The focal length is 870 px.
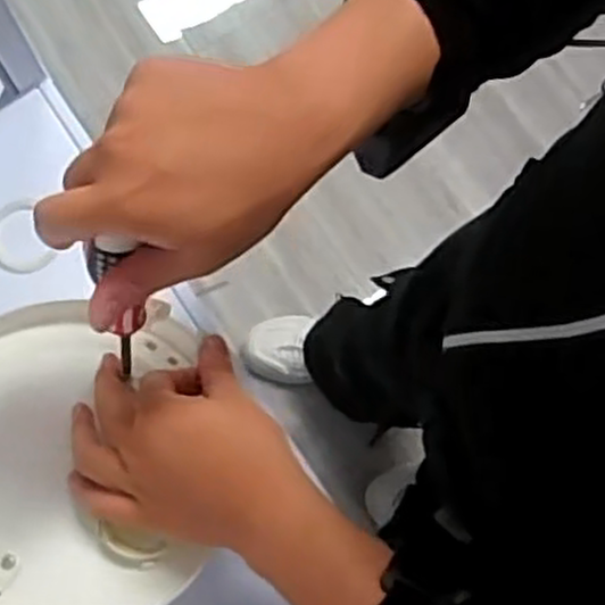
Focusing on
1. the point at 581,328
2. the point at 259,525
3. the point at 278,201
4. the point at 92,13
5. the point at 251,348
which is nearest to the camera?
the point at 581,328

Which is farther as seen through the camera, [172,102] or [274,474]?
[274,474]

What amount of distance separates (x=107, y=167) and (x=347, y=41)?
124mm

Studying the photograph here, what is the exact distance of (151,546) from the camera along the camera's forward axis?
540 mm

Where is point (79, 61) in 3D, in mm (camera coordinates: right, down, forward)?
(-477, -513, 1829)

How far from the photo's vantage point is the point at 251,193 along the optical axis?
15.03 inches

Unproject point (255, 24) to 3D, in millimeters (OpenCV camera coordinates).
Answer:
(-98, -581, 1797)

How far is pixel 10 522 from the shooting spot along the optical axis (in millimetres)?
528

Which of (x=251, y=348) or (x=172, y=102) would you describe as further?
(x=251, y=348)

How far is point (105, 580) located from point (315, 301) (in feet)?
3.792

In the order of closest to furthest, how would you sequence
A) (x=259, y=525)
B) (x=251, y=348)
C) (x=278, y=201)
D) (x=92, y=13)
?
(x=278, y=201)
(x=259, y=525)
(x=251, y=348)
(x=92, y=13)

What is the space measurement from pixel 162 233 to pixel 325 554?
0.626ft

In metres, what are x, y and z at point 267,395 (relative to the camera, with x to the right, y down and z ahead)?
(-0.063, 0.168, 1.601)

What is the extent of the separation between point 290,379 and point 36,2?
0.954 m

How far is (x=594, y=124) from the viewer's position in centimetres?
56.6

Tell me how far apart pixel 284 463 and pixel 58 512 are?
0.501ft

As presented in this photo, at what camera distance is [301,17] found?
180.7cm

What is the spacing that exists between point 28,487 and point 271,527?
16.9 centimetres

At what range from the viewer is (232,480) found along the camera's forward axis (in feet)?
1.555

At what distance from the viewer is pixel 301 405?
1.596m

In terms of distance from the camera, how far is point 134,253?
401 mm

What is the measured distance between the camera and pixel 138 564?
0.534m

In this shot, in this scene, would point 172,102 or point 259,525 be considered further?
point 259,525
